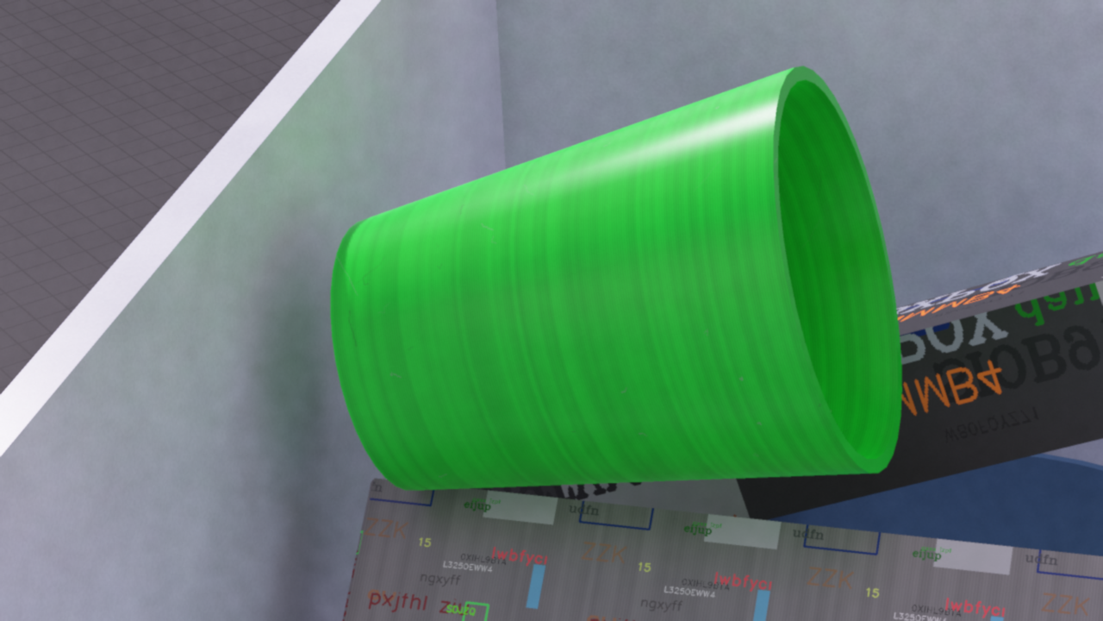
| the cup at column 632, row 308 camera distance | 25 inches. |
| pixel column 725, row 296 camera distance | 25 inches. |
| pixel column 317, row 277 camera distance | 28 inches. |
